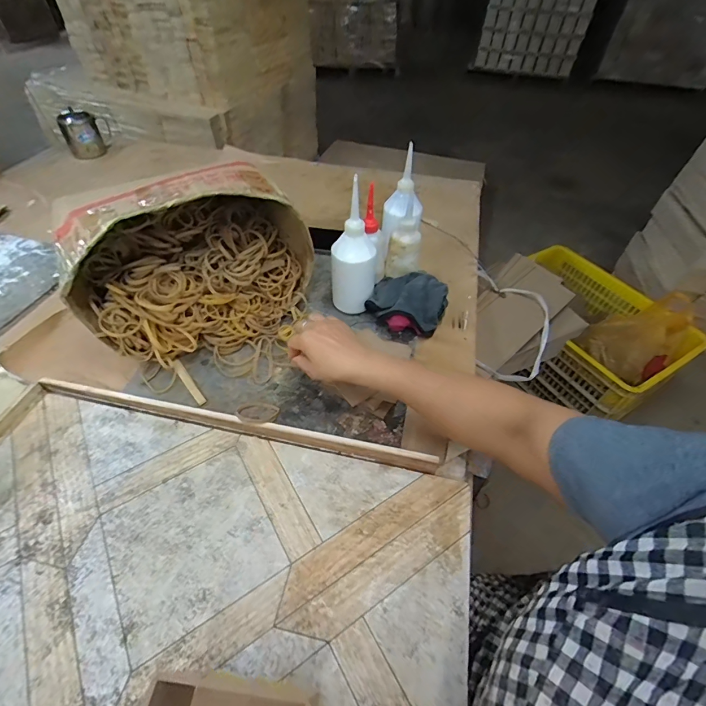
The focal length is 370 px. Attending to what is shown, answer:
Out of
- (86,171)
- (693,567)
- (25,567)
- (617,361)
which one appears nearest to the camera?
(693,567)

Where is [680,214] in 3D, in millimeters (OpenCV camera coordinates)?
(1112, -468, 1266)

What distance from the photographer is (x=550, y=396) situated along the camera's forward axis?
1.311m

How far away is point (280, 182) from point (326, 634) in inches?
39.76

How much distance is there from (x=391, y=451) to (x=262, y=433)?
0.169m

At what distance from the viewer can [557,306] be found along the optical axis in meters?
0.813

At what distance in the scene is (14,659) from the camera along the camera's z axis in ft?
1.132

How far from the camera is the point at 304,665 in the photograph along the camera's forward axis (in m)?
0.344

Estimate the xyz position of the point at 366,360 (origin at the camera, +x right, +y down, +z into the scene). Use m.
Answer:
(0.016, 0.008, 0.436)

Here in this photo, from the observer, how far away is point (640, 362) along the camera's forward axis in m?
1.130

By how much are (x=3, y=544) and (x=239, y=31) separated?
167.0 centimetres

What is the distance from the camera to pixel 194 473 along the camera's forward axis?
459mm

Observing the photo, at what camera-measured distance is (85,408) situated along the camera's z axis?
0.514 metres

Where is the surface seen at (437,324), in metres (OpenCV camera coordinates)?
(0.140, -0.047, 0.621)

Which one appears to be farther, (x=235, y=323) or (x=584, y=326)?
(x=584, y=326)

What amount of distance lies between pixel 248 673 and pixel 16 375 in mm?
515

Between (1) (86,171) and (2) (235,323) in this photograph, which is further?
(1) (86,171)

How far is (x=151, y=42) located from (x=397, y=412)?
1809 millimetres

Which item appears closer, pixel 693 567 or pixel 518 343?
pixel 693 567

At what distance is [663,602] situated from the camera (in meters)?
0.189

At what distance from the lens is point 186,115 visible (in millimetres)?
1503

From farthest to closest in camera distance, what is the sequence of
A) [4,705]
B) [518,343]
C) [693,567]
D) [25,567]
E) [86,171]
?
1. [86,171]
2. [518,343]
3. [25,567]
4. [4,705]
5. [693,567]

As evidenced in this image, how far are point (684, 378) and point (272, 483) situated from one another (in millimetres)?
1666
